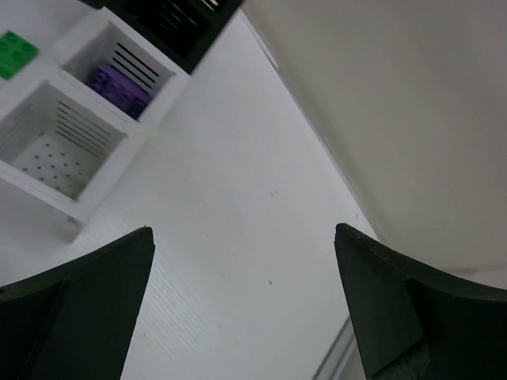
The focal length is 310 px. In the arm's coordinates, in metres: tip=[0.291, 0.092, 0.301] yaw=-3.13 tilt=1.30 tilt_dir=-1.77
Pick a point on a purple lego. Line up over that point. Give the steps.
Purple lego: at (108, 82)
Spot straight below the gripper: (112, 278)
Gap right in the picture ≈ -0.050 m
Gap up in the picture ≈ 0.201 m
Picture right, in the arm's axes = (cos(yaw), sin(yaw)) = (cos(-3.13), sin(-3.13)) = (-1.000, -0.012)
Picture up, in the arm's axes = (-sin(yaw), cos(yaw)) = (0.012, -1.000)
Move = gap right × picture right + gap up × picture up = -0.050 × (-1.000, -0.012) + 0.201 × (0.012, -1.000) = (0.052, -0.200) m
Goal = tip + move = (0.291, 0.092) + (0.052, -0.200) = (0.343, -0.108) m
Distance to move = √(0.052² + (-0.200)²) = 0.207 m
Lined up to begin with (within 0.02 m)? 0.207 ≥ 0.02, so no
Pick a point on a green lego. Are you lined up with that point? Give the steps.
Green lego: at (18, 51)
Spot straight below the gripper: (112, 278)
Gap right in the picture ≈ -0.137 m
Gap up in the picture ≈ 0.235 m
Picture right, in the arm's axes = (cos(yaw), sin(yaw)) = (cos(-3.13), sin(-3.13)) = (-1.000, -0.012)
Picture up, in the arm's axes = (-sin(yaw), cos(yaw)) = (0.012, -1.000)
Move = gap right × picture right + gap up × picture up = -0.137 × (-1.000, -0.012) + 0.235 × (0.012, -1.000) = (0.140, -0.233) m
Goal = tip + move = (0.291, 0.092) + (0.140, -0.233) = (0.431, -0.141) m
Distance to move = √(0.140² + (-0.233)²) = 0.272 m
Lined up (within 0.02 m)? 0.272 ≥ 0.02, so no
